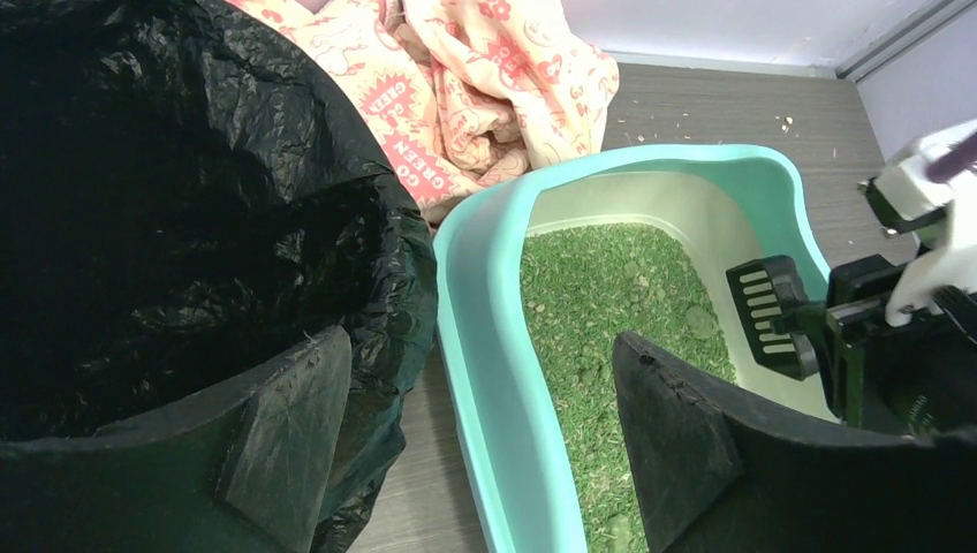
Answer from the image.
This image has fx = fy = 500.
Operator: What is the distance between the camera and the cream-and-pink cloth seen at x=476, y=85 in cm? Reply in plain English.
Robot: About 42.8 cm.
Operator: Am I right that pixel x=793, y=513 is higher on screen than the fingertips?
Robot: No.
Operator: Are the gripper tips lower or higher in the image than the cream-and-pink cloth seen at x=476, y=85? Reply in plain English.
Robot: The gripper tips are lower in the image.
